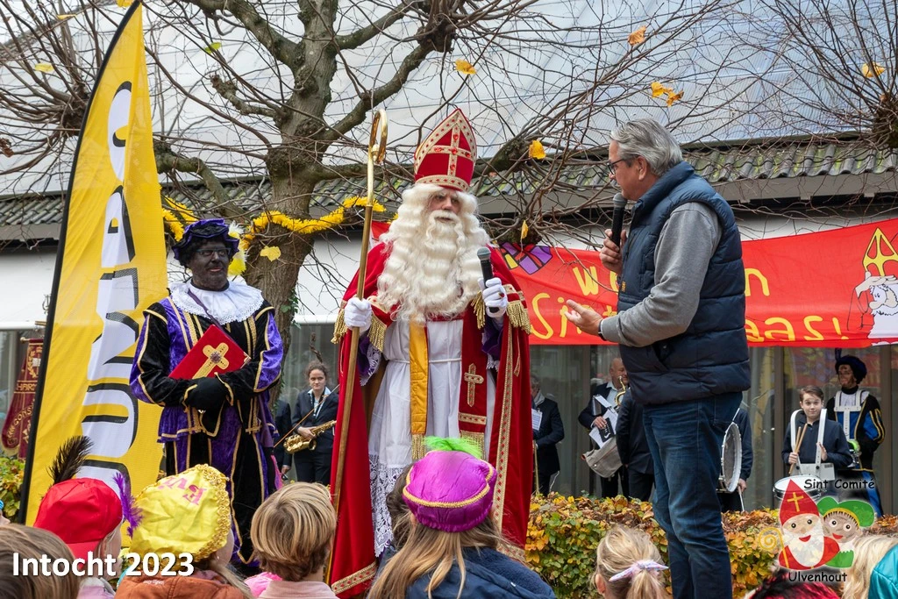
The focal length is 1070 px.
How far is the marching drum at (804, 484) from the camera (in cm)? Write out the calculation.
Edges: (773, 492), (824, 485)
Actual size ≈ 18.8 cm
Size in the image = √((824 − 773)² + (492 − 485)²) = 51 px
Depth = focal length × actual size / size in the image = 1070 × 18.8 / 51 = 394.4 cm
